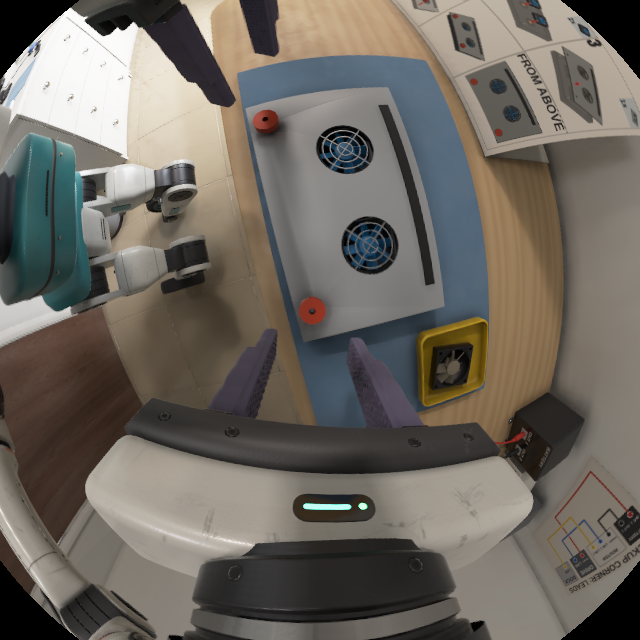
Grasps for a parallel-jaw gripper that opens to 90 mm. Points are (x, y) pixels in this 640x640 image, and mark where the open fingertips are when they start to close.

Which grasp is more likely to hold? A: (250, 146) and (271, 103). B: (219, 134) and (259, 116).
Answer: A

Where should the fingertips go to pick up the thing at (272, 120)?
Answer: [[245, 132], [288, 118]]

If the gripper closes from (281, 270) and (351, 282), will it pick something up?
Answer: No

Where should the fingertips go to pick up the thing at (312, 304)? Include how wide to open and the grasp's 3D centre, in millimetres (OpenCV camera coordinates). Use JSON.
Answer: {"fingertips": [[289, 309], [334, 307]], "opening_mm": 47, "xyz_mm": [-8, -12, 249]}

